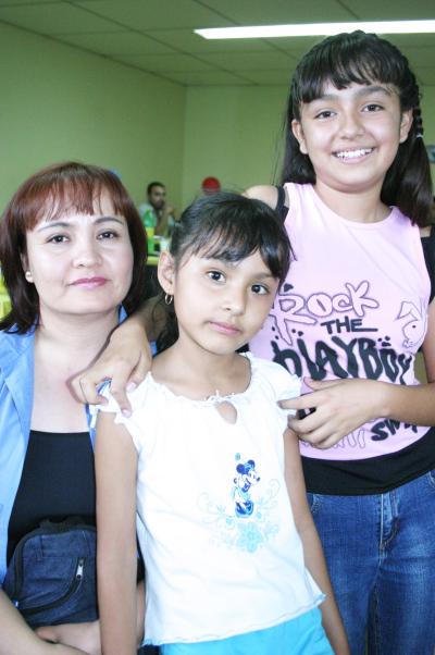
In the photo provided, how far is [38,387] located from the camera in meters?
1.27

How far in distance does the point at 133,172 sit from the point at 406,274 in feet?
26.9

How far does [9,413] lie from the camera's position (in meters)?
1.20

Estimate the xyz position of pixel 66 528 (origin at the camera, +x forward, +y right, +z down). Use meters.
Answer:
(1.15, -0.25, 0.34)

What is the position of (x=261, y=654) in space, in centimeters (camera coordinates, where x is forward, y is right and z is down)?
(105, 7, 50)

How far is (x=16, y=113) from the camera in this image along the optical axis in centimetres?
706

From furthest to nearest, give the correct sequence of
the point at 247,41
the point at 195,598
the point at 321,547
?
the point at 247,41 > the point at 321,547 > the point at 195,598

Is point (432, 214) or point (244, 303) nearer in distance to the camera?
point (244, 303)

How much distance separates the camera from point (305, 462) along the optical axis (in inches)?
51.2

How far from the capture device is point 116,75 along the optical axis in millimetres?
8508

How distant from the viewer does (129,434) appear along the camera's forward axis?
1081 millimetres

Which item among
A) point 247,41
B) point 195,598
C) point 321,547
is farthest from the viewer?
point 247,41

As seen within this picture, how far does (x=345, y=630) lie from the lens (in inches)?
50.9

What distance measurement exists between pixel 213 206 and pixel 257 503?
0.51 metres

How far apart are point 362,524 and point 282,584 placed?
0.79 ft

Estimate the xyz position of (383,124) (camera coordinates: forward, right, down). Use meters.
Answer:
(1.27, 0.31, -0.38)

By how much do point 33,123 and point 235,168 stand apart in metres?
3.71

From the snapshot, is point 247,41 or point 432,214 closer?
point 432,214

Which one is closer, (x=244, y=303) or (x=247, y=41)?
(x=244, y=303)

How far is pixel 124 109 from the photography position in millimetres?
8820

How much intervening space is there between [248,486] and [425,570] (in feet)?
1.40

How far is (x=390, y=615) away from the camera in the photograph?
4.37 feet

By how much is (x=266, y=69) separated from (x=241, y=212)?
25.7ft
